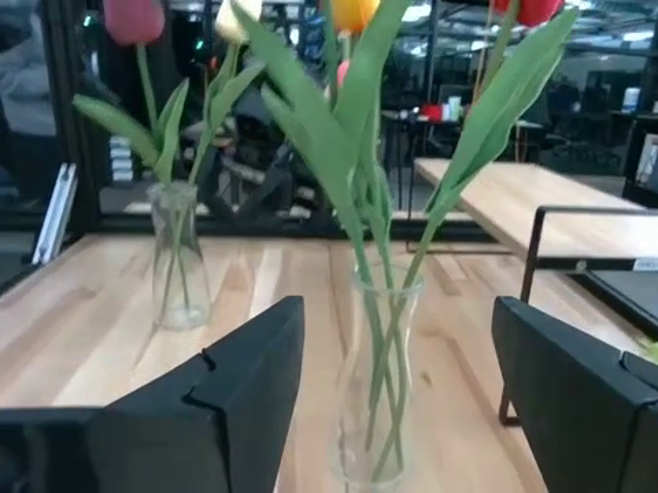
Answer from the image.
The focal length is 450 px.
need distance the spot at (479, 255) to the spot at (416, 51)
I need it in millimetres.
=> 4215 millimetres.
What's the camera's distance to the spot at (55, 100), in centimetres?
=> 64.2 centimetres.
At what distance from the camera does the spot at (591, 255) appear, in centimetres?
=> 30.1 centimetres.
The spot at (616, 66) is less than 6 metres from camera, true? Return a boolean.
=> True
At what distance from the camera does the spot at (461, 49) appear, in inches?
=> 168.8 inches.
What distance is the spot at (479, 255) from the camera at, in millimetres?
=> 696 millimetres.
